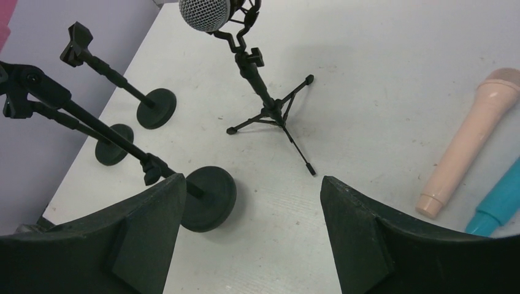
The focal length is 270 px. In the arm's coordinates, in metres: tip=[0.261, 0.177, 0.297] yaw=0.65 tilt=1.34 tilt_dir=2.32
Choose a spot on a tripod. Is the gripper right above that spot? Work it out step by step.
Tripod: at (249, 61)
Spot straight below the gripper: (330, 237)
Error right in the image ≈ -0.051 m
Error up in the image ≈ 0.199 m
Image right, in the arm's axes = (cos(yaw), sin(yaw)) = (cos(0.65), sin(0.65)) = (0.796, 0.605)
Image up, in the arm's axes = (-sin(yaw), cos(yaw)) = (-0.605, 0.796)
Move = error right * image right + error up * image up = -0.051 * (0.796, 0.605) + 0.199 * (-0.605, 0.796) = (-0.161, 0.128) m
Target = tip + move = (0.261, 0.177) + (-0.161, 0.128) = (0.100, 0.305) m
Length of the move = sqrt((-0.161)^2 + 0.128^2) = 0.206 m
Lined up (within 0.02 m)? 0.206 >= 0.02, so no
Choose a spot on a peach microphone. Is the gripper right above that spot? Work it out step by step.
Peach microphone: at (497, 95)
Spot straight below the gripper: (330, 237)
Error right in the image ≈ 0.248 m
Error up in the image ≈ 0.166 m
Image right, in the arm's axes = (cos(yaw), sin(yaw)) = (cos(0.65), sin(0.65)) = (0.796, 0.605)
Image up, in the arm's axes = (-sin(yaw), cos(yaw)) = (-0.605, 0.796)
Move = error right * image right + error up * image up = 0.248 * (0.796, 0.605) + 0.166 * (-0.605, 0.796) = (0.097, 0.282) m
Target = tip + move = (0.261, 0.177) + (0.097, 0.282) = (0.358, 0.459) m
Length of the move = sqrt(0.097^2 + 0.282^2) = 0.298 m
Lined up (within 0.02 m)? 0.298 >= 0.02, so no
